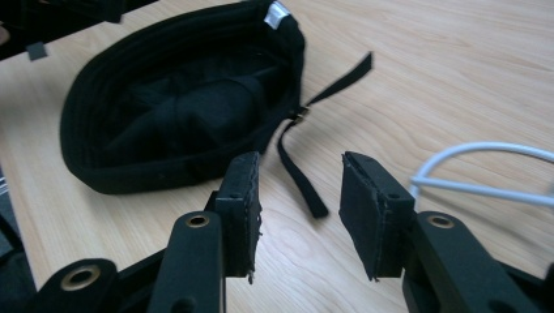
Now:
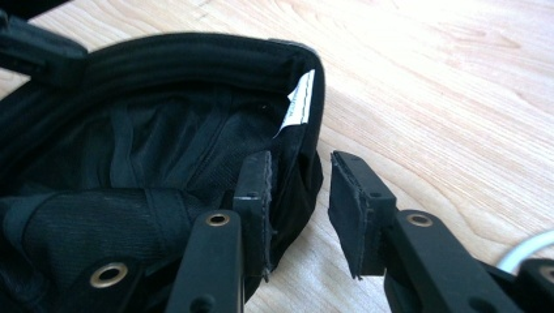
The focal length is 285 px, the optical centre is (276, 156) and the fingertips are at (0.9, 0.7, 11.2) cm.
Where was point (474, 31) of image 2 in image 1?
[439, 35]
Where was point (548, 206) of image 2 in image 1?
[466, 133]
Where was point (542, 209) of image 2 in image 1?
[463, 134]
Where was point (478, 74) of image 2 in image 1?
[437, 61]
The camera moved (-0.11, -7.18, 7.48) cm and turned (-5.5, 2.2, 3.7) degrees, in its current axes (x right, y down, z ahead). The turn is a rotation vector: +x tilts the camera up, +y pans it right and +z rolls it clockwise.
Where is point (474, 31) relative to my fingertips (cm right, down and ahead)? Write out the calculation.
Match in image 1: (439, 35)
Lens distortion: small
Without the rotation = (439, 35) rotated by (5.5, -2.2, -3.7) degrees = (423, -6)
Shift in x = 423 − 474 = -51 px
Pixels from centre = 423 − 276 = 147 px
Depth = (focal length × move right − pixels from centre × move ahead) / shift = (285 × (-0.11) − 147 × 7.48) / (-51) = (-31.35 − 1099.56) / (-51) = -1130.91 / (-51) = 22.2 cm
Right of the camera ≈ 15.6 cm
Down from the camera ≈ -9.8 cm
Offset = (right, down, depth) − fingertips = (15.6, -9.8, 22.2) − (0.9, 0.7, 11.2) = (14.7, -10.5, 11.0) cm
Between the fingers? no
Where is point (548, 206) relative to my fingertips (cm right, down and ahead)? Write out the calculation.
Match in image 1: (466, 133)
Lens distortion: small
Without the rotation = (466, 133) rotated by (5.5, -2.2, -3.7) degrees = (450, 94)
Shift in y = 94 − 206 = -112 px
Pixels from centre = 94 − 156 = -62 px
Depth = (focal length × move down − pixels from centre × move ahead) / shift = (285 × (-7.18) − (-62) × 7.48) / (-112) = (-2046.3 − (-463.76)) / (-112) = -1582.54 / (-112) = 14.1 cm
Right of the camera = (x − centre x) × depth / focal length = (548 − 276) × 14.1 / 285 = 13.5 cm
Down from the camera = (y − centre y) × depth / focal length = (206 − 156) × 14.1 / 285 = 2.5 cm
Offset = (right, down, depth) − fingertips = (13.5, 2.5, 14.1) − (0.9, 0.7, 11.2) = (12.6, 1.8, 2.9) cm
Between the fingers? no
